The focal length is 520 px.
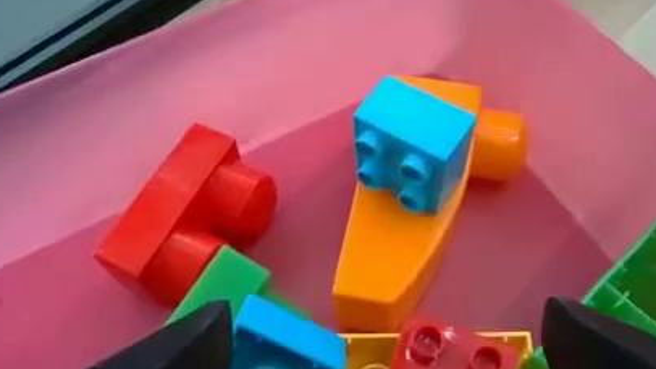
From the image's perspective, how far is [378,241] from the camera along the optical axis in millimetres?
168

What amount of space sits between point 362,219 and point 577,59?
9.0cm

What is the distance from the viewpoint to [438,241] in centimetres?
16.9

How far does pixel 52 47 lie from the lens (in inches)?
10.31

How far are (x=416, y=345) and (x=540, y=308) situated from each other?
0.238 ft

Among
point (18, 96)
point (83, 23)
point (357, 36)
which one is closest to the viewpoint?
point (18, 96)

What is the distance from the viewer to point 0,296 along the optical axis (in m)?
0.209

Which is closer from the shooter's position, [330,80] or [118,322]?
[118,322]

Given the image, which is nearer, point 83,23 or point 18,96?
point 18,96

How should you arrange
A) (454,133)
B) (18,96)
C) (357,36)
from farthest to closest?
1. (357,36)
2. (18,96)
3. (454,133)

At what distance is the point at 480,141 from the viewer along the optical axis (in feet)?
0.644

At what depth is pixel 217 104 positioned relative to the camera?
20.9cm

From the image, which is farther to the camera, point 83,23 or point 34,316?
point 83,23

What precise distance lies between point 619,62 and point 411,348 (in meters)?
0.109

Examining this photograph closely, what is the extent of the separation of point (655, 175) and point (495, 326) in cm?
7.3

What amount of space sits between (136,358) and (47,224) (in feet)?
0.516

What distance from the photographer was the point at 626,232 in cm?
18.8

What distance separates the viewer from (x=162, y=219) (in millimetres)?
184

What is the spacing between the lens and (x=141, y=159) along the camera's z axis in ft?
0.685

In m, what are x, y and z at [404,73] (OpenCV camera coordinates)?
(0.037, -0.052, 0.253)

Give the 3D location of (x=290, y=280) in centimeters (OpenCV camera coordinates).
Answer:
(-1.5, 3.7, 20.2)

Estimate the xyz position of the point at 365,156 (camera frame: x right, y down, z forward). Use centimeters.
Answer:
(1.2, -0.8, 16.3)

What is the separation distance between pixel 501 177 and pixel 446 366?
0.094m
